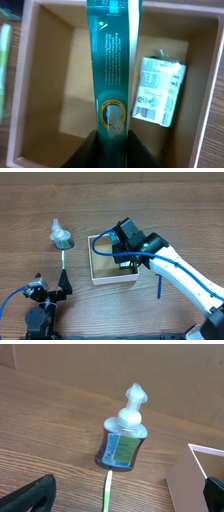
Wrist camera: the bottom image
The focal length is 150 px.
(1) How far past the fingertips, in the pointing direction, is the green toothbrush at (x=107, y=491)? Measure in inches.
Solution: Estimated 4.5 inches.
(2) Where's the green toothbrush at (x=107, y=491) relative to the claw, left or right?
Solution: I'm going with left.
